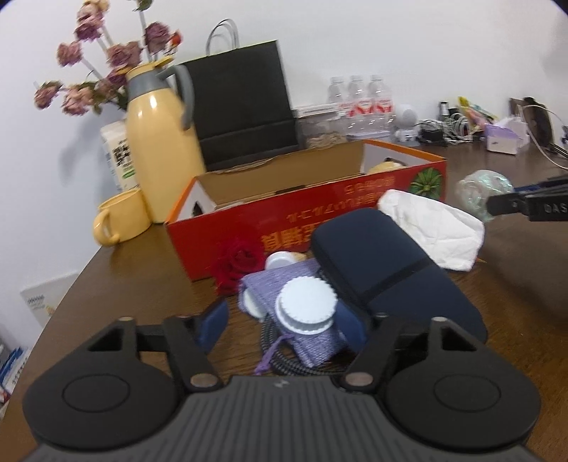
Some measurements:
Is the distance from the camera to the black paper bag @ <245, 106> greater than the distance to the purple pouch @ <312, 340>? Yes.
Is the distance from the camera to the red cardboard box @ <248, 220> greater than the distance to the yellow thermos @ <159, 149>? No.
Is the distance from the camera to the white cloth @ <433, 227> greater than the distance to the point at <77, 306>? No.
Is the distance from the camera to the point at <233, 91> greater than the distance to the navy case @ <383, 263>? Yes.
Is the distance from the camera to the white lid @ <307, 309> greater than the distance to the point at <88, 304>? No.
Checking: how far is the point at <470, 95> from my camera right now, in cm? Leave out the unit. 72.7
